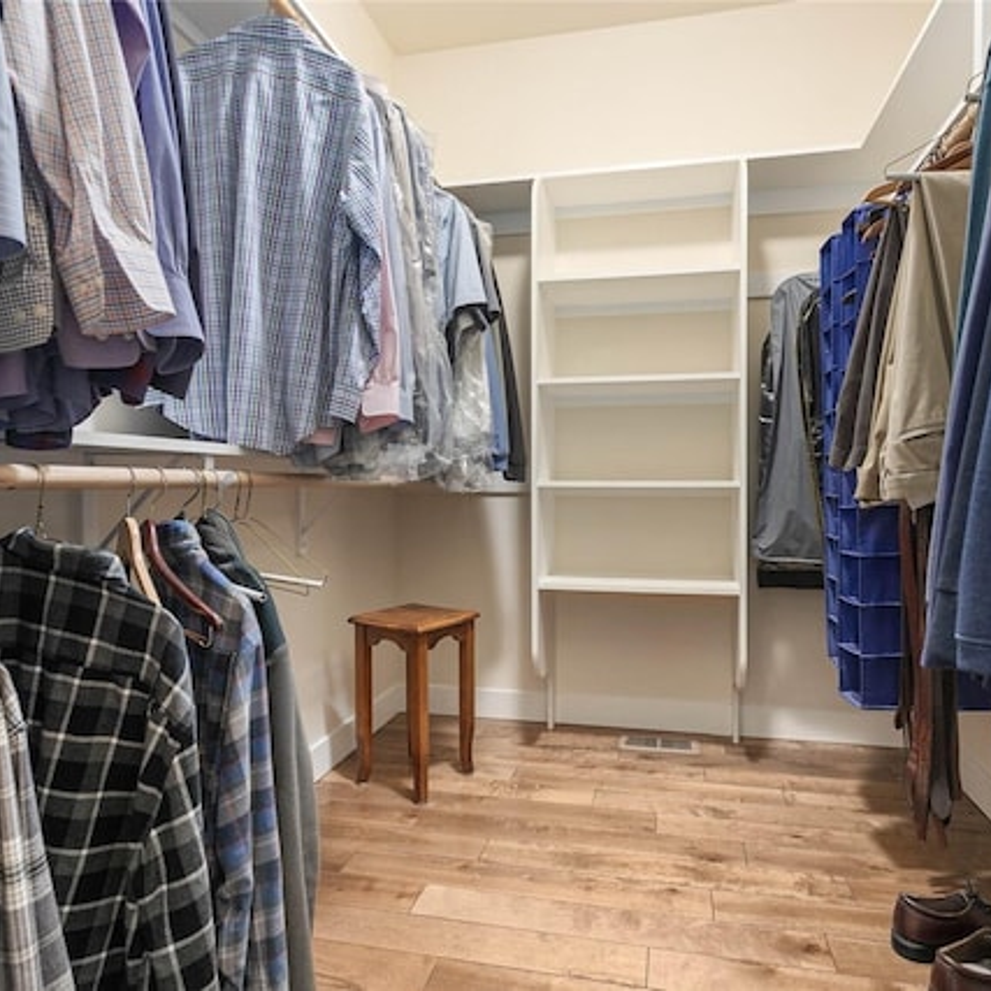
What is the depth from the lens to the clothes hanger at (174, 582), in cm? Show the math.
Edge pixels: (167, 482), (188, 639)
Real size across the line of sight ≈ 20.6 cm
Size in pixels = √((188 - 167)² + (639 - 482)²) = 158 px
Focal length ≈ 650 px
Depth = focal length · real size / size in pixels = 650 · 20.6 / 158 = 84.7 cm
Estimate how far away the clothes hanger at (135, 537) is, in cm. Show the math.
Edge pixels: (138, 477), (138, 591)
Real size across the line of sight ≈ 15.1 cm
Size in pixels = 591 - 477 = 114 px
Depth = focal length · real size / size in pixels = 650 · 15.1 / 114 = 86.1 cm
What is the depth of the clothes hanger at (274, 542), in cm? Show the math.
Edge pixels: (280, 473), (281, 590)
Real size across the line of sight ≈ 32.9 cm
Size in pixels = √((281 - 280)² + (590 - 473)²) = 117 px
Depth = focal length · real size / size in pixels = 650 · 32.9 / 117 = 182.8 cm
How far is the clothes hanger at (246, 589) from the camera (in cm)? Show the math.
Edge pixels: (234, 473), (253, 603)
Real size across the line of sight ≈ 17.8 cm
Size in pixels = √((253 - 234)² + (603 - 473)²) = 131 px
Depth = focal length · real size / size in pixels = 650 · 17.8 / 131 = 88.3 cm
